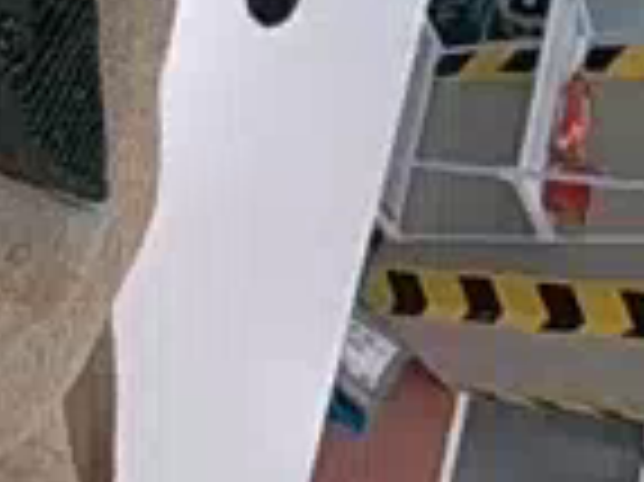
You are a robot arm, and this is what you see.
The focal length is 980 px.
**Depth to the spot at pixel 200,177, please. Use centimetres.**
approx. 43.9 centimetres

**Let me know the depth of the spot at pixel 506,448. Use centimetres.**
approx. 371.9 centimetres

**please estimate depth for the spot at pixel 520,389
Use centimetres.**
approx. 273.6 centimetres

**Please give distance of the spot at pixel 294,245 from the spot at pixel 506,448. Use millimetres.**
approx. 3385 millimetres

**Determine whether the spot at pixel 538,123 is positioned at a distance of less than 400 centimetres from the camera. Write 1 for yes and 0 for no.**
1

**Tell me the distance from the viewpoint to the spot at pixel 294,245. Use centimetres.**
approx. 51.1 centimetres

